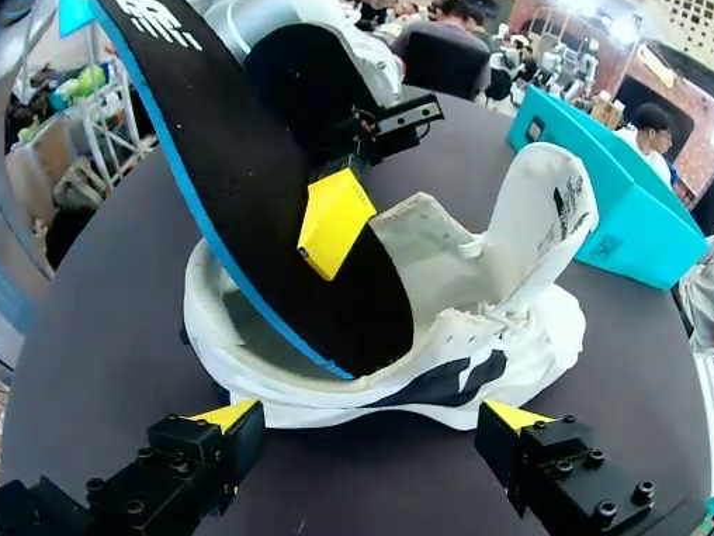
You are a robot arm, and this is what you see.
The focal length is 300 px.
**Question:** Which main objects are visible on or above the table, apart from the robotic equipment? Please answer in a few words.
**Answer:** Shoe, insole, teal box

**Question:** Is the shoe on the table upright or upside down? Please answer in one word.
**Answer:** Upright

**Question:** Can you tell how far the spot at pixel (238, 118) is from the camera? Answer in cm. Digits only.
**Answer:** 9.5

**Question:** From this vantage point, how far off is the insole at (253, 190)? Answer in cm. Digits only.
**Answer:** 9.1

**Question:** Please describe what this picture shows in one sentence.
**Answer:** A robotic gripper with yellow-tipped fingers holds a black and blue insole at the opening of a white shoe on a dark table, with a teal box and people in the background.

